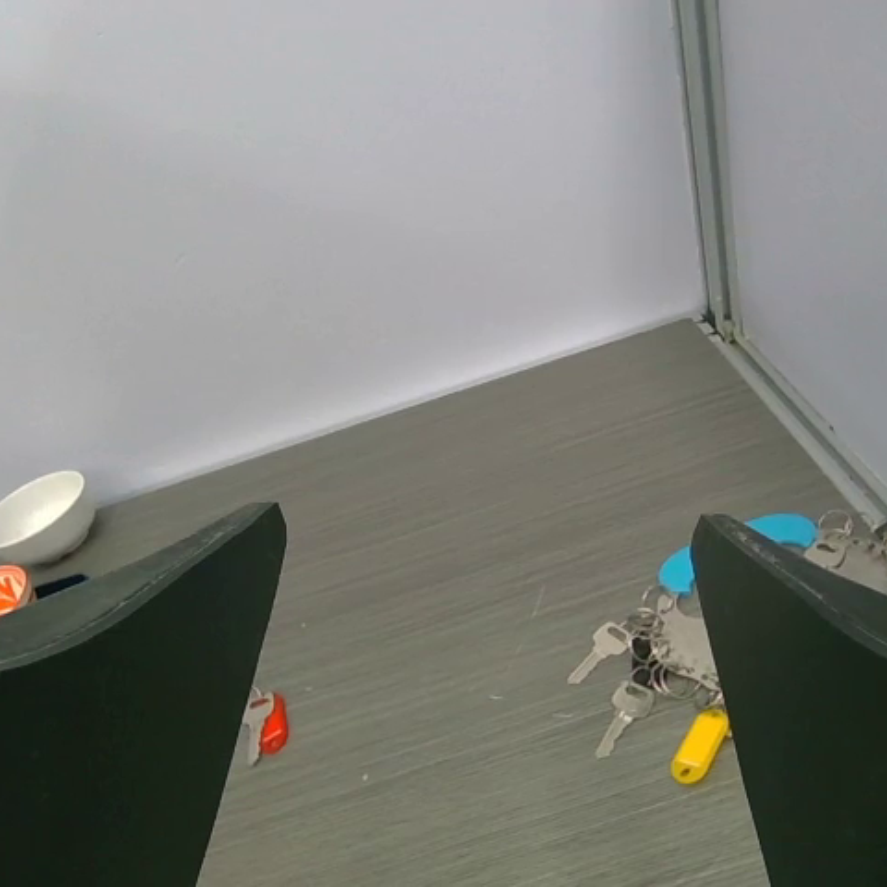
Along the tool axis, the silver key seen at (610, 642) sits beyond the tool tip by 4.8 inches.
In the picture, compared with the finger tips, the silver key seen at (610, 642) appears lower.
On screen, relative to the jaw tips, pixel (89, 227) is higher.
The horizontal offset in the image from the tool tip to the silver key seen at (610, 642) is 3.1 inches right.
